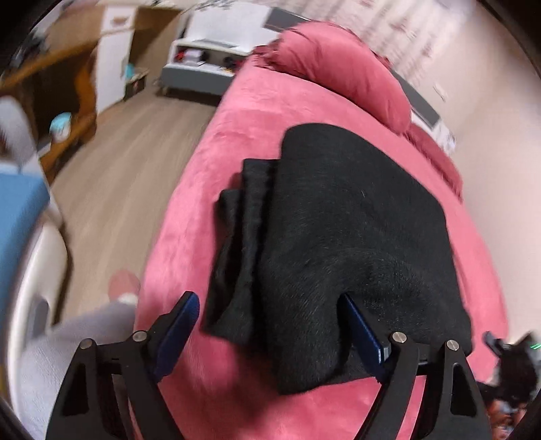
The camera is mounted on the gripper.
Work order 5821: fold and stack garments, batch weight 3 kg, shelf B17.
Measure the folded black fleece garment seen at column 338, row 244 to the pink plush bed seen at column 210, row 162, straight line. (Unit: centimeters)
My estimate is 17.3 cm.

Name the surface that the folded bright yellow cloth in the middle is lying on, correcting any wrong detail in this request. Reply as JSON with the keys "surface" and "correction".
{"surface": "a pink, plush-looking cover", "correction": "the folded cloth is black, not bright yellow"}

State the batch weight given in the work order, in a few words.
3 kg

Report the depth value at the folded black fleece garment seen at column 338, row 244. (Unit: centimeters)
Maybe 11.3 cm.

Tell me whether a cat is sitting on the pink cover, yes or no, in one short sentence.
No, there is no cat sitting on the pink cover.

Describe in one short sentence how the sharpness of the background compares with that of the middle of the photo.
The background is blurry, while the middle of the photo is sharper.

